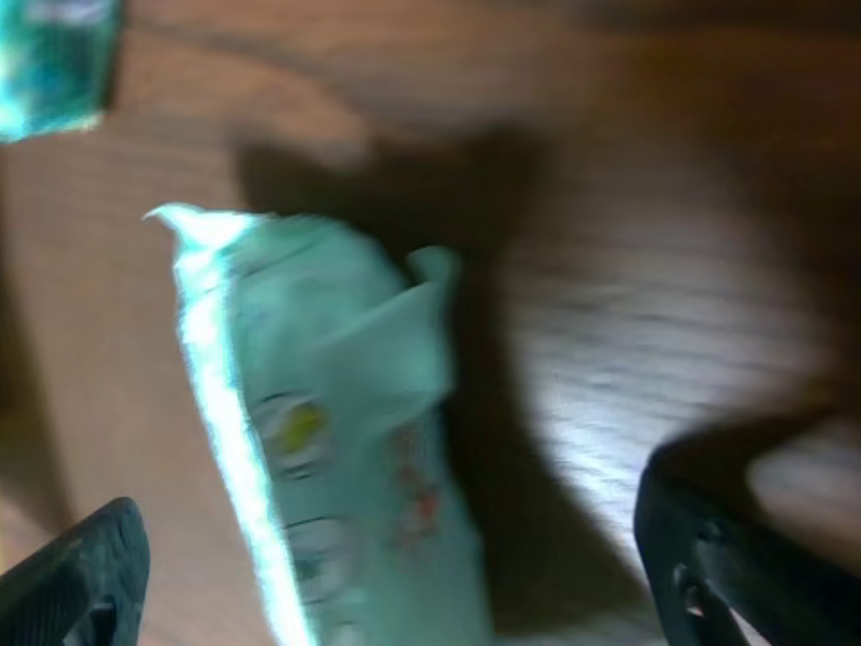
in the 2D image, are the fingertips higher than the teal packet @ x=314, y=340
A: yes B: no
B: no
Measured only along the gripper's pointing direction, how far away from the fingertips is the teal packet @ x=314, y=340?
0.7 centimeters.
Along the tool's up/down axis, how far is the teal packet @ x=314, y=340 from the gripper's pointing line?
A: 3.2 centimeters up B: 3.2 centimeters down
A: 3.2 centimeters up
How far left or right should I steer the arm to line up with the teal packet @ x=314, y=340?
0.9 centimeters to the left.
